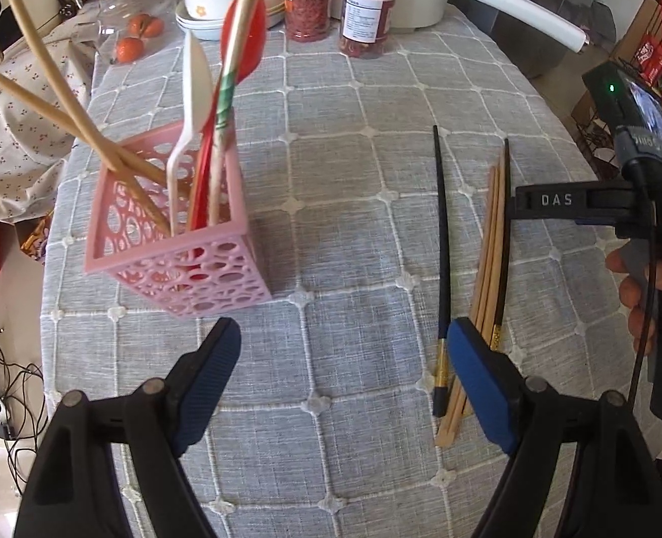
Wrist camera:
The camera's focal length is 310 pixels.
what depth is the pink basket seen at (174, 246) at -> The pink basket seen at (174, 246) sits about 10.6cm away.
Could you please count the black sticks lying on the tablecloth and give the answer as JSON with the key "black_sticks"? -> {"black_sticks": 2}
Check if the white spoon seen at (189, 91) is closer to camera than the grey checked cloth seen at (356, 166). Return a boolean. -> True
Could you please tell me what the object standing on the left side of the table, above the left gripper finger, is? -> It is a pink plastic basket with holes in its sides.
Which is the far one, the red spoon seen at (252, 50) or the black chopstick seen at (440, 246)? -> Probably the black chopstick.
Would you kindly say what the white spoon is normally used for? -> Eating or scooping food
How distant is the pink basket seen at (174, 246) from the white spoon seen at (189, 91)? -> Best guess: 6.3cm.
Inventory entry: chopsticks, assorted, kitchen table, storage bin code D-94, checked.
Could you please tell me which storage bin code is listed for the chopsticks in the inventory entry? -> D-94
